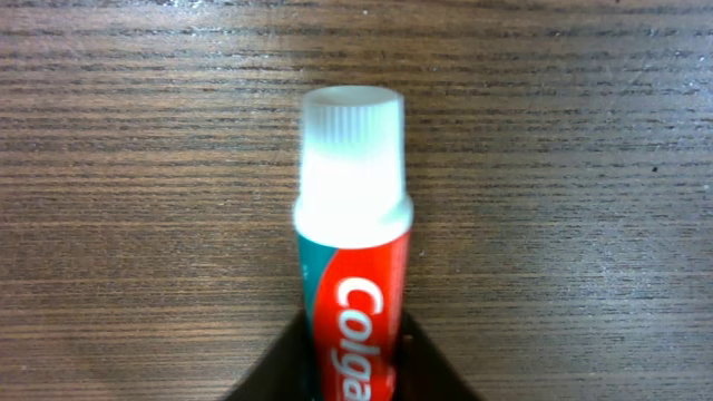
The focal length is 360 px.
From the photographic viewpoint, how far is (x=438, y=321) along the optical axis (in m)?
0.095

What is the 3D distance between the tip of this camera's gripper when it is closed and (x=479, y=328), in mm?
34

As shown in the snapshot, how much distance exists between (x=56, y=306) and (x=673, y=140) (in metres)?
0.151

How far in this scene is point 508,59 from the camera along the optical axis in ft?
0.222

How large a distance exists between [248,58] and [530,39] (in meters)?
0.053

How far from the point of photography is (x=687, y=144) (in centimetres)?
7.5

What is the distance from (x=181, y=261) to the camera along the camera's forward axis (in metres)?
0.087

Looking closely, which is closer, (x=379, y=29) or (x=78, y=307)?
(x=379, y=29)

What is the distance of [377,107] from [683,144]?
0.218 feet

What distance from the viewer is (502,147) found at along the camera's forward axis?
7.5 centimetres

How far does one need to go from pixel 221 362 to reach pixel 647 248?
114mm

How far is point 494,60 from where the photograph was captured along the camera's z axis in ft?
0.222

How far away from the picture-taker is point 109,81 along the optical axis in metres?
0.070

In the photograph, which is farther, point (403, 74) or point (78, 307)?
point (78, 307)

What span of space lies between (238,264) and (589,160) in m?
0.082

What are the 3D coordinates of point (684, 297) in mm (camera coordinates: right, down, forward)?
(84, 25, 92)

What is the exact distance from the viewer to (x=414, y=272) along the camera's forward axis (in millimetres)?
88

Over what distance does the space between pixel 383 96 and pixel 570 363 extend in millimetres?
94

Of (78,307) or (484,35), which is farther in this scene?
(78,307)

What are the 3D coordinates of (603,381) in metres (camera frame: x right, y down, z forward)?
(0.073, 0.053, 0.106)

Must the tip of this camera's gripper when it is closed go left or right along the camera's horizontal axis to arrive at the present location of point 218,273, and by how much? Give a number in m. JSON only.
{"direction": "left", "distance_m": 0.033}

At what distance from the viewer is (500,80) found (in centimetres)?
6.9

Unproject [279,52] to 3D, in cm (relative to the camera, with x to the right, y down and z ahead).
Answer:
(-1.5, -2.8, 6.7)

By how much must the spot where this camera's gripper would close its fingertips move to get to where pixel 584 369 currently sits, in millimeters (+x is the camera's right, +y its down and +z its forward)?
(67, 15, 8)

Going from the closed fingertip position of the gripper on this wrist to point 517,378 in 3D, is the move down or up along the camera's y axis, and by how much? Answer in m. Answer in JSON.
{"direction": "down", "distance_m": 0.018}
